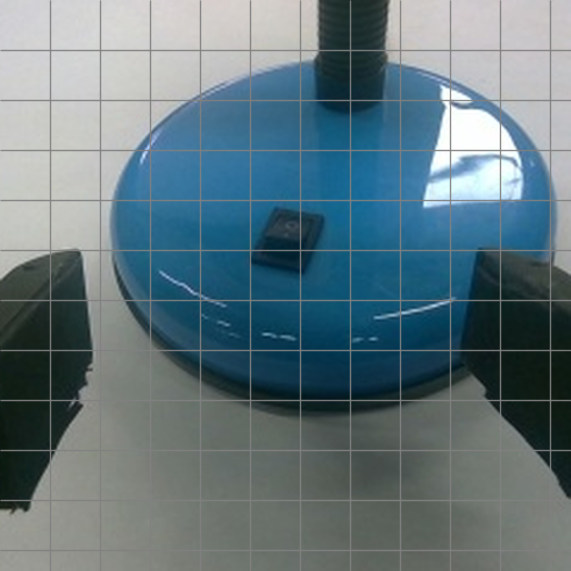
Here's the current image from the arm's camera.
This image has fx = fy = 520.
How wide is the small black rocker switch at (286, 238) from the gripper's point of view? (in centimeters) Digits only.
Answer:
1.4
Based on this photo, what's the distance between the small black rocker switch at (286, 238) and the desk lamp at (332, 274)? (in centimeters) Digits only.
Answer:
1.6
